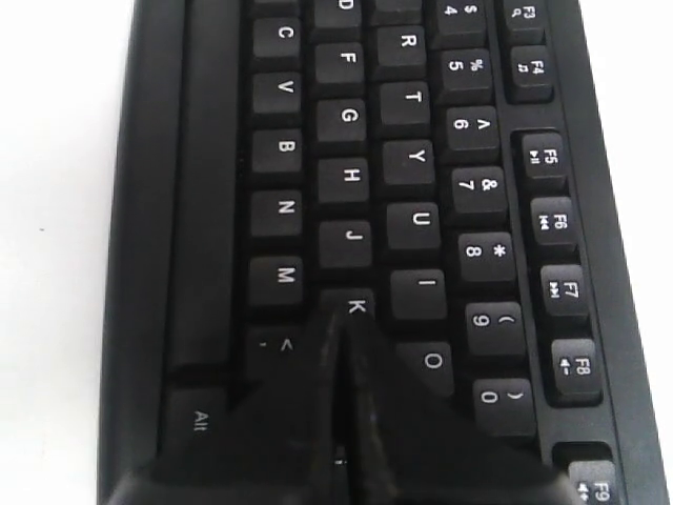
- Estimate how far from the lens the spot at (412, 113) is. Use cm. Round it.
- It's 15 cm away.
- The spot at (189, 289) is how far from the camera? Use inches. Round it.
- Roughly 6 in from the viewpoint.
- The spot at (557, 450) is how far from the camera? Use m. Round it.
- Estimated at 0.13 m.
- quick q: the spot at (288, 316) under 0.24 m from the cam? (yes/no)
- Yes
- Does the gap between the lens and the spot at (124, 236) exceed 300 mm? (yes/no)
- No
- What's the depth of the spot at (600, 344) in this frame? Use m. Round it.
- Approximately 0.14 m.
